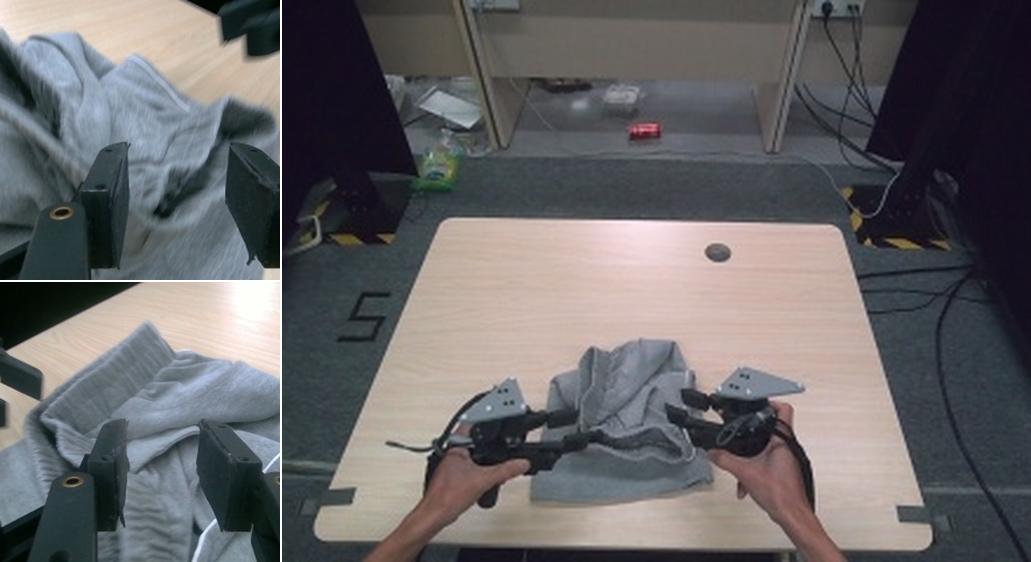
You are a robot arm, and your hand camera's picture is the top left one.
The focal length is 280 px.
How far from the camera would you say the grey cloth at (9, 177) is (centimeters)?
15.2 centimeters

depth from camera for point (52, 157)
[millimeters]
149 millimeters

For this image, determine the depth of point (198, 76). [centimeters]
35.0 centimeters

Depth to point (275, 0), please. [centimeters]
19.7 centimeters

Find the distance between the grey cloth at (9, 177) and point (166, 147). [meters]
0.116 meters

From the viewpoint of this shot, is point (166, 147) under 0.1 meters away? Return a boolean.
false

